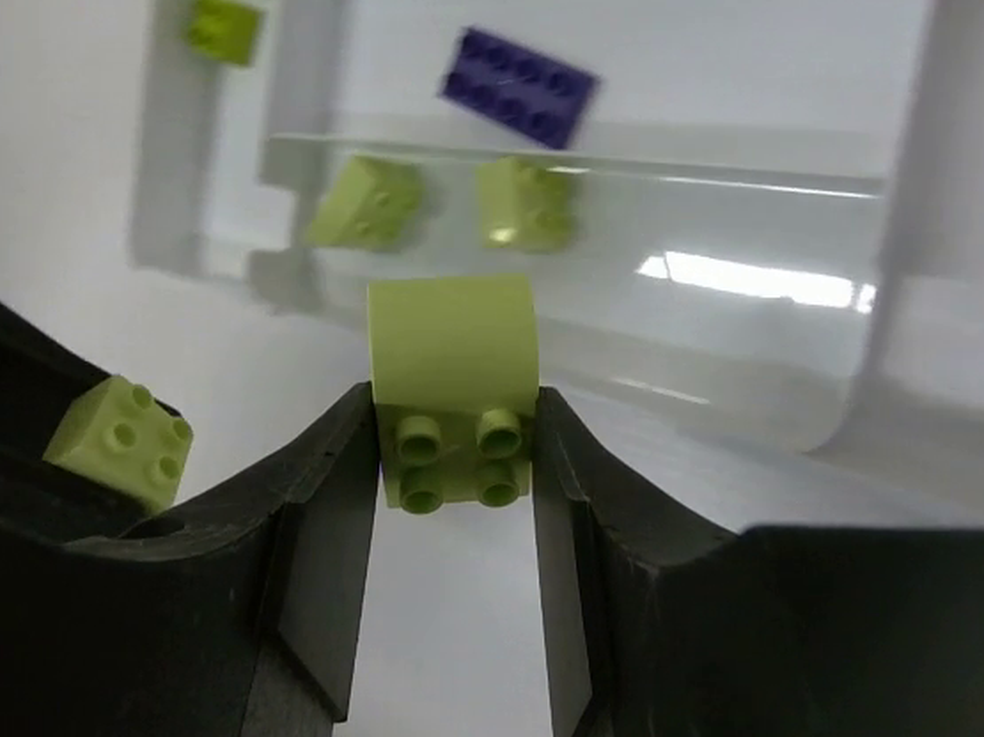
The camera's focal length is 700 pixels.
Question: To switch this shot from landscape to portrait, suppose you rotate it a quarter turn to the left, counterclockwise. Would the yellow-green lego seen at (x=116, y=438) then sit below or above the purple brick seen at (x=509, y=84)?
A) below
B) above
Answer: A) below

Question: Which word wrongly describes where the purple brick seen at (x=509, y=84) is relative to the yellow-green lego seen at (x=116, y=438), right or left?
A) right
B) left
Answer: B) left

